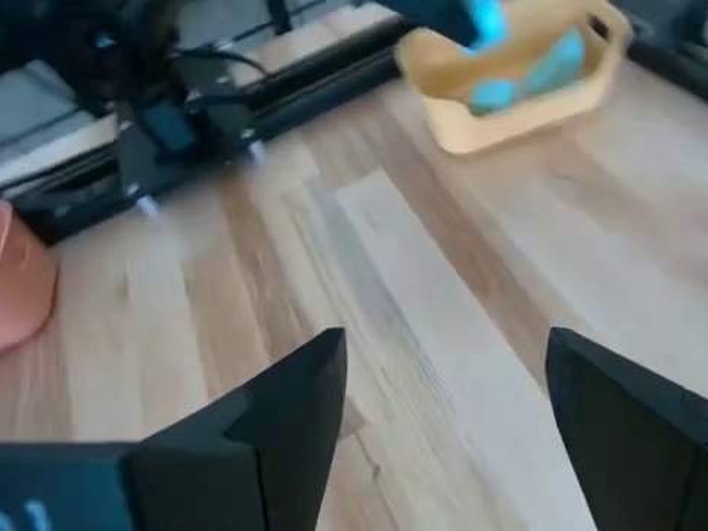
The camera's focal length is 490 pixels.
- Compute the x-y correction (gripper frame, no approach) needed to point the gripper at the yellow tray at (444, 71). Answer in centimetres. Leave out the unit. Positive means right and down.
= 2.3, -6.8
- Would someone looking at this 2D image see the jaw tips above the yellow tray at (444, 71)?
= no
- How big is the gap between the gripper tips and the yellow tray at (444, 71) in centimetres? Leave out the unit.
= 35.5
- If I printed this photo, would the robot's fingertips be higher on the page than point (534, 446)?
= yes
